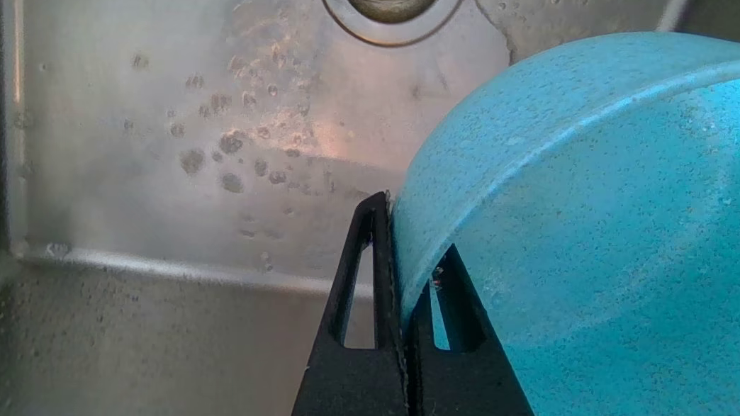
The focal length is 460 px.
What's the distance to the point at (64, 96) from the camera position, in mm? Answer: around 325 mm
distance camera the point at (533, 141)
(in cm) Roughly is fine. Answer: around 8 cm
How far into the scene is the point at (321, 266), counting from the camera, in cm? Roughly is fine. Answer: around 41 cm
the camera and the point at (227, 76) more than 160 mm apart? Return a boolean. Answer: true
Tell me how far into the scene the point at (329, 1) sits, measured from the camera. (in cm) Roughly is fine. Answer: around 36 cm
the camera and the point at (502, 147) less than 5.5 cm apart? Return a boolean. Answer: false
